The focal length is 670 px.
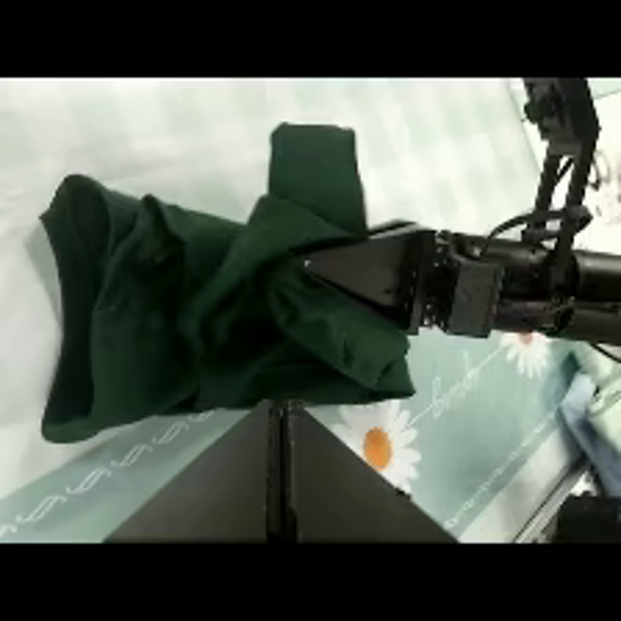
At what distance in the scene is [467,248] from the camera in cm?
44.0

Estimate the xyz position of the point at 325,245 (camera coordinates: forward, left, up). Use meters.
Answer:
(0.424, -0.023, 0.048)

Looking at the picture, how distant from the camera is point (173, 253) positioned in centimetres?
46.2

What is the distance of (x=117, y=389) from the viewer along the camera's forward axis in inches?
17.56

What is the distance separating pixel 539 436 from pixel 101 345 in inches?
21.84

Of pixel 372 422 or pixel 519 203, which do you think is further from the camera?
pixel 519 203

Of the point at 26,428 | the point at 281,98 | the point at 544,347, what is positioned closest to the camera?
the point at 26,428

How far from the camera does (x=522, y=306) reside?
1.452ft

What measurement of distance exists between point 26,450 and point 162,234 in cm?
16.6

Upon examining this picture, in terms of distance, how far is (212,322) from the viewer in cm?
46.2

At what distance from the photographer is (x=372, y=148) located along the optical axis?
2.240 feet

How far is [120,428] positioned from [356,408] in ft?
0.74

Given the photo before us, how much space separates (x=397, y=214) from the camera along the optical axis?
27.17 inches

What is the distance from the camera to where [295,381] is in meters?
0.49

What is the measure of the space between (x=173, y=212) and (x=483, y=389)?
0.43m

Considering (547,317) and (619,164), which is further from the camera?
(619,164)

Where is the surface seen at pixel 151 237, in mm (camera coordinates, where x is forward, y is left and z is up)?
(456, 95, 58)

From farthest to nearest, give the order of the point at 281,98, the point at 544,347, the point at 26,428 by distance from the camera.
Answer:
the point at 544,347 > the point at 281,98 > the point at 26,428

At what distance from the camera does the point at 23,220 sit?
44.2 cm

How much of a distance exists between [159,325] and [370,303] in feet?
0.48

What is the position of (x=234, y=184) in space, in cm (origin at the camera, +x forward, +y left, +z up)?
(56.0, 4.6, 11.5)

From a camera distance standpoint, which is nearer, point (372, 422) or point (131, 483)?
point (131, 483)

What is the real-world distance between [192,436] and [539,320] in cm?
25.9
